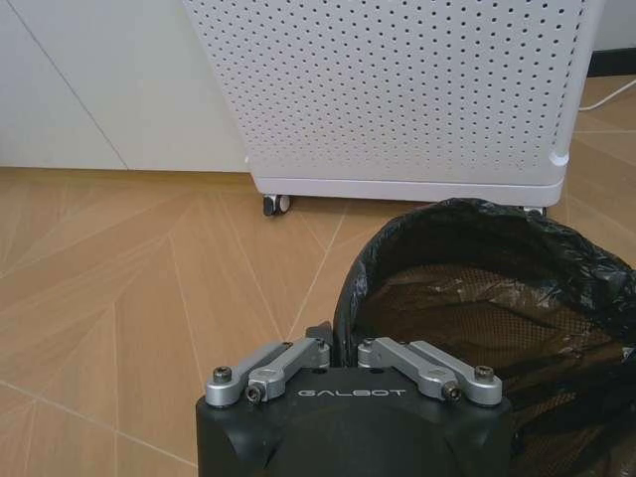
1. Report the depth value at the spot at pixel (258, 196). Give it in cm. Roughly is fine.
92cm
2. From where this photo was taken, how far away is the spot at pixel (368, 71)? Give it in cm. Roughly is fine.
55cm
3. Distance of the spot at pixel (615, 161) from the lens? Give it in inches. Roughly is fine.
29in
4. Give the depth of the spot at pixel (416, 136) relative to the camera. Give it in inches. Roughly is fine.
24in
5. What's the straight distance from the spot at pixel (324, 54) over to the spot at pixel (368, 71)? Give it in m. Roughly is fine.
0.07m
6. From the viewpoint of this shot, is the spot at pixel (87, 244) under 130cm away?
yes
